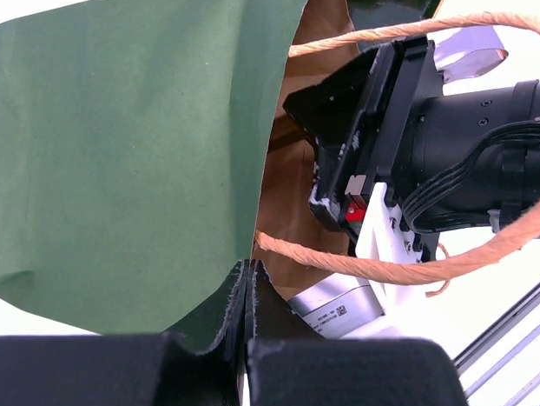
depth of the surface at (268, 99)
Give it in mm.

About 151 millimeters

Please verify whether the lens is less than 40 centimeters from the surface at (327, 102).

Yes

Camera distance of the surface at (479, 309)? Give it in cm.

About 30.7 centimeters

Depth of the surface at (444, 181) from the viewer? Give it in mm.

About 128 millimeters

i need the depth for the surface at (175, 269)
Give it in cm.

About 18.7 centimeters

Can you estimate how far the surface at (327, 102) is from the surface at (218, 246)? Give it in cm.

About 10.1 centimeters

